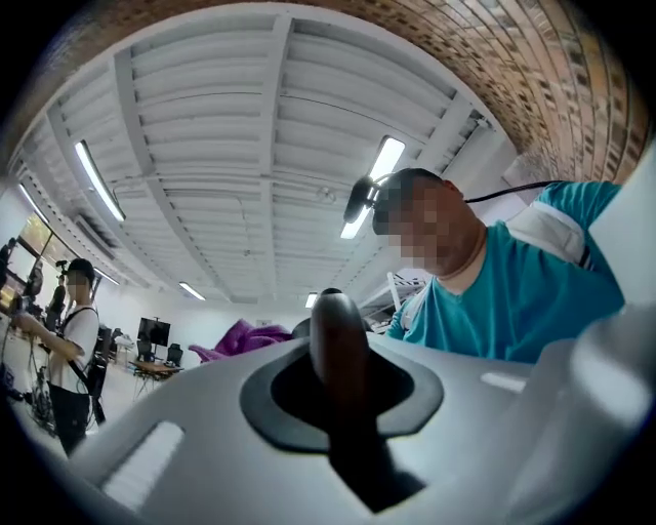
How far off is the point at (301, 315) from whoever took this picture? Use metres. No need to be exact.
approx. 4.79 metres
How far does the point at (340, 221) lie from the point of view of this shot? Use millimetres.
approx. 2265 millimetres
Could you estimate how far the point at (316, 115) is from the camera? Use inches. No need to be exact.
approx. 42 inches
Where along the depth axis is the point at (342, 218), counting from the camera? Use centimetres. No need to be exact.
approx. 223 centimetres
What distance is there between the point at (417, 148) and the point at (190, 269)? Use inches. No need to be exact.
approx. 182 inches
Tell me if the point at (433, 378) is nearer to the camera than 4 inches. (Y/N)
Y
